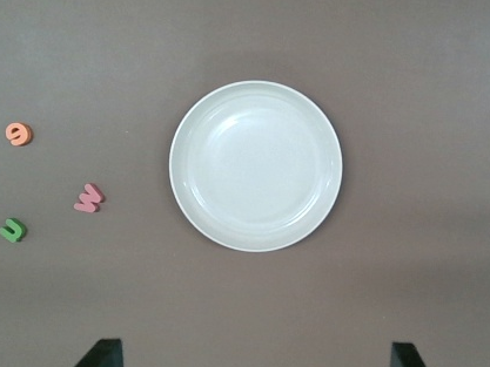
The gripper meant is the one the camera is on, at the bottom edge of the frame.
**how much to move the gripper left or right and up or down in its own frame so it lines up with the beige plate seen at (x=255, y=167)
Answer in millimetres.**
28 mm left, 39 mm up

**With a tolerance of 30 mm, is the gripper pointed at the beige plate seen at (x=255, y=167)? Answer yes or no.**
no

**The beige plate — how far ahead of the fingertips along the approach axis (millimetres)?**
386 mm

